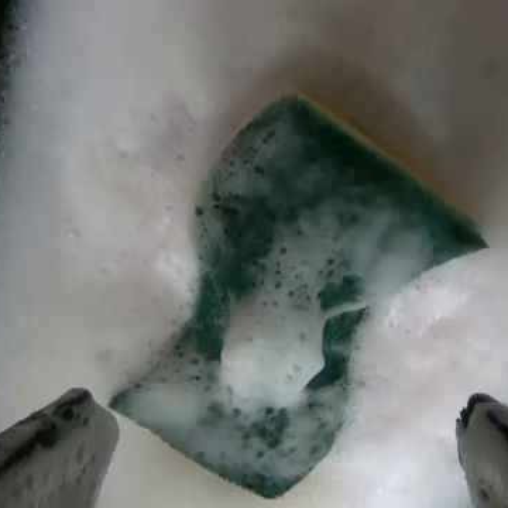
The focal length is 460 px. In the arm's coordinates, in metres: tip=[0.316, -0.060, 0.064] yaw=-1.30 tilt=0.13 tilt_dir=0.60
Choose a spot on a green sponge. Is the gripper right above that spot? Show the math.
Green sponge: at (304, 284)
Spot straight below the gripper: (282, 314)
Gap right in the picture: about 0.006 m
Gap up in the picture: about 0.010 m
Picture right, in the arm's axes = (cos(yaw), sin(yaw)) = (cos(-1.30), sin(-1.30)) = (0.267, -0.964)
Picture up, in the arm's axes = (-sin(yaw), cos(yaw)) = (0.964, 0.267)
Move = gap right * picture right + gap up * picture up = 0.006 * (0.267, -0.964) + 0.010 * (0.964, 0.267) = (0.011, -0.003) m
Goal = tip + move = (0.316, -0.060) + (0.011, -0.003) = (0.327, -0.063) m
Distance to move = sqrt(0.011^2 + (-0.003)^2) = 0.011 m
Lined up (within 0.02 m)? 0.011 < 0.02, so yes
